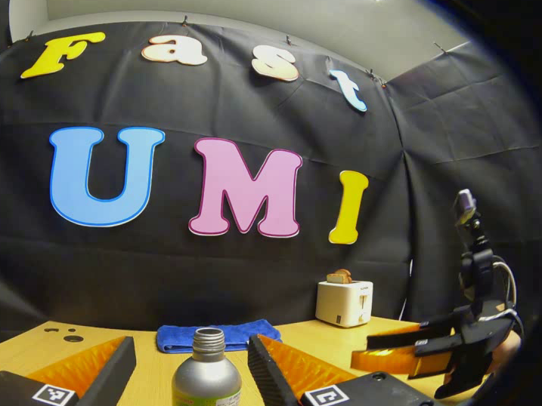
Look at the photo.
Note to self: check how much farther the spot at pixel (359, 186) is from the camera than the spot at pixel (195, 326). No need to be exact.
Approximately 12 inches.
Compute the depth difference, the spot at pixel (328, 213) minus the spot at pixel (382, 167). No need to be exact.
-6 inches, approximately.
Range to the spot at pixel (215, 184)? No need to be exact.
Somewhere near 24 inches.
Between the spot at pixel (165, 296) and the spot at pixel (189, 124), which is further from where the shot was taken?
I'd go with the spot at pixel (189, 124).
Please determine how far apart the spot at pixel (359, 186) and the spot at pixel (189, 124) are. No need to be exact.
I get 24 inches.
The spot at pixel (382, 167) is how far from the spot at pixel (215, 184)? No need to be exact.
Approximately 27 inches.
